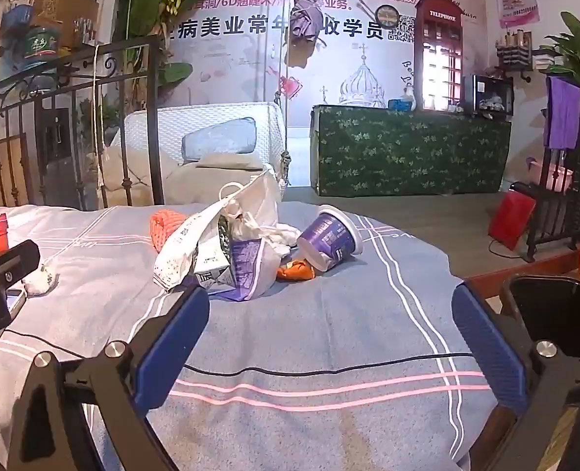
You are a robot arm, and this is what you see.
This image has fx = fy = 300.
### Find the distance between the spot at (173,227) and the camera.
It's about 47.0cm away.

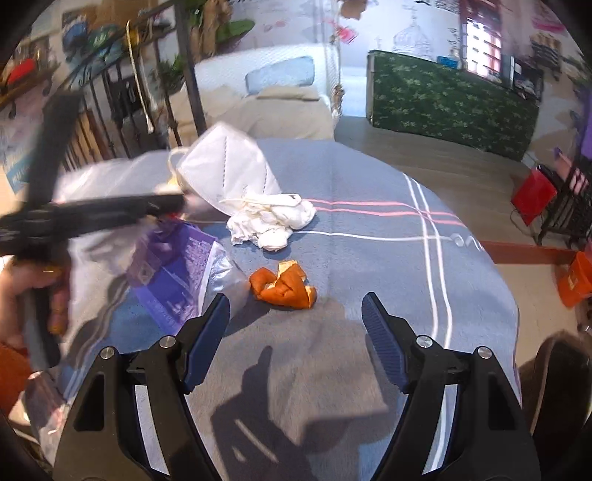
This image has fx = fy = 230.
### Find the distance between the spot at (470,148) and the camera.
It's about 157.7cm away.

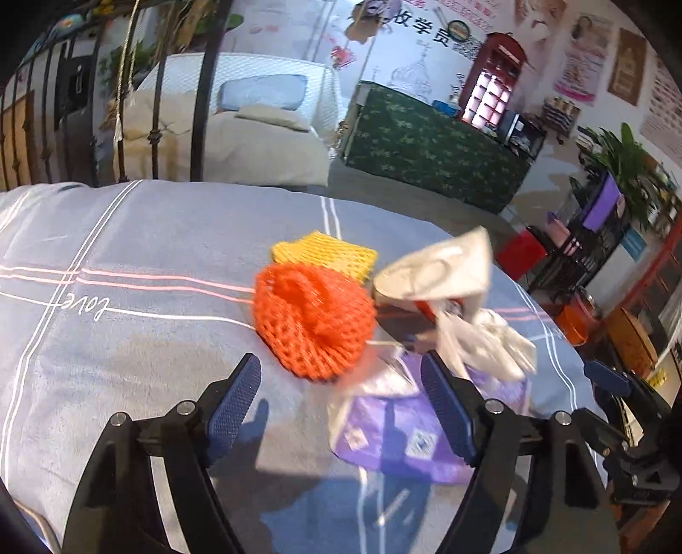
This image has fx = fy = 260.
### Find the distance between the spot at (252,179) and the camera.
It's about 99.4cm away.

